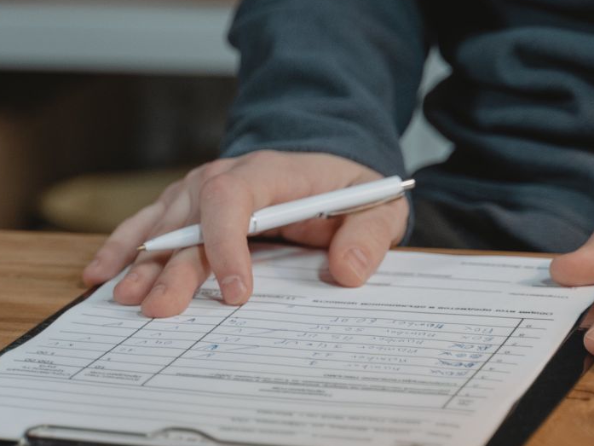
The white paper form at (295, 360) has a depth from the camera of 92.3 cm.
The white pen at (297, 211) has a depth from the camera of 106.3 cm.
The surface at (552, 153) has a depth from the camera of 124.2 cm.
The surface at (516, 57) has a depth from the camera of 127.4 cm.
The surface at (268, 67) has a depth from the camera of 128.4 cm.
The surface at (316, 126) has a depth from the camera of 121.3 cm.
